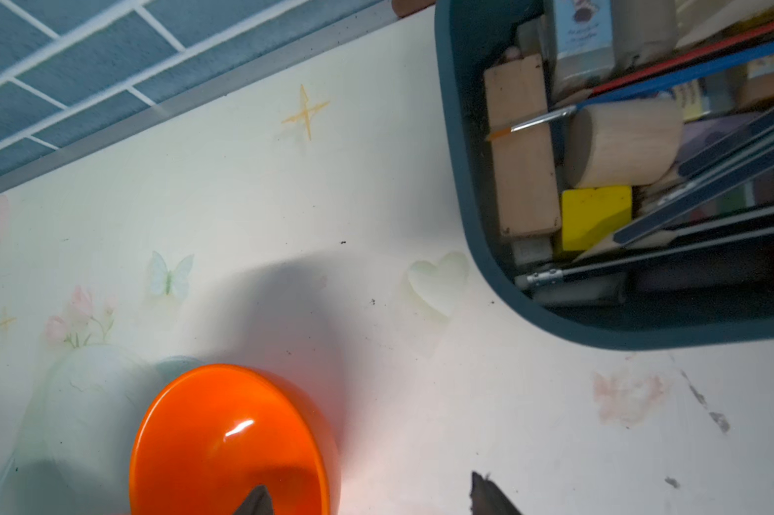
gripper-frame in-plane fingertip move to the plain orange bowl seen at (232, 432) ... Left by 8.0 centimetres, then down by 6.6 centimetres
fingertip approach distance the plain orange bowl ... 8.5 centimetres
